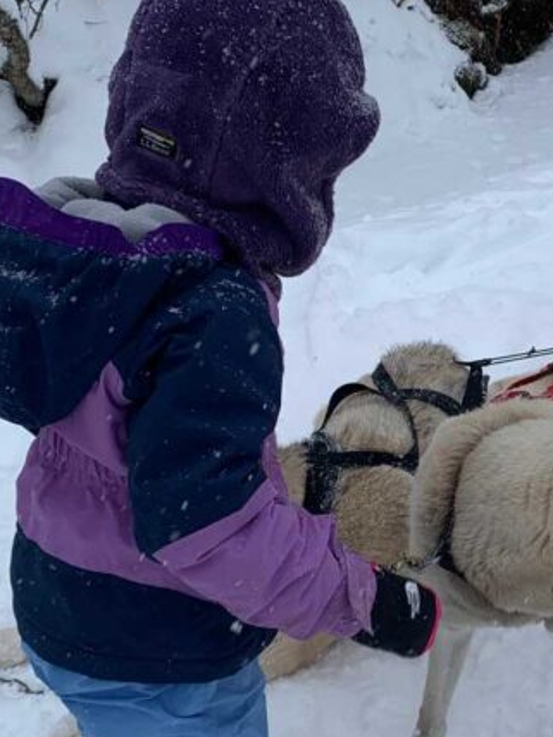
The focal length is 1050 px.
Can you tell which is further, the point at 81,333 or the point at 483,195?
the point at 483,195

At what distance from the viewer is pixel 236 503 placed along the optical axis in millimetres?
1620

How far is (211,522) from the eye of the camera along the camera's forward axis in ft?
5.27

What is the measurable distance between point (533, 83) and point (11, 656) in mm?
7235

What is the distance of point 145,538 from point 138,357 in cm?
28

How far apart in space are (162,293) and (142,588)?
1.81 feet

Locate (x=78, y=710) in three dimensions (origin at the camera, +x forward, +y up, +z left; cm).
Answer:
(196, -64, 37)

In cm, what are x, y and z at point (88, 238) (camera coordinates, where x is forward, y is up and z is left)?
(163, 19, 27)

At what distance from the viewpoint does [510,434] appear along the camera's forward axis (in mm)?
2480

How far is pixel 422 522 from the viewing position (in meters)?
2.48

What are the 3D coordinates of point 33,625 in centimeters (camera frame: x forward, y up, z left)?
(195, -48, 44)

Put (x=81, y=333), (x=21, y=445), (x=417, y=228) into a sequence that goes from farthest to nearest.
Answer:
1. (x=417, y=228)
2. (x=21, y=445)
3. (x=81, y=333)

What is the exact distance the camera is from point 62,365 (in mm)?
1598

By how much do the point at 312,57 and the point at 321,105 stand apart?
0.24ft

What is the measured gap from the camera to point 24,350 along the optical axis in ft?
5.34

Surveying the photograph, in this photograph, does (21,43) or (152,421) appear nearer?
(152,421)

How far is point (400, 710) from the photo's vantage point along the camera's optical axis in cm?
312

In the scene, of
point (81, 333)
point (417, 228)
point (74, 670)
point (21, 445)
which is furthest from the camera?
point (417, 228)

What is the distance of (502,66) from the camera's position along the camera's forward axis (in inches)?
366

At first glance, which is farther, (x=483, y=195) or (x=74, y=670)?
(x=483, y=195)

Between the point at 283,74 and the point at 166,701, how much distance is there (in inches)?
44.0

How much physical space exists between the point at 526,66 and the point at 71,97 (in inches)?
165

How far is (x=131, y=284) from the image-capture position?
1591 millimetres
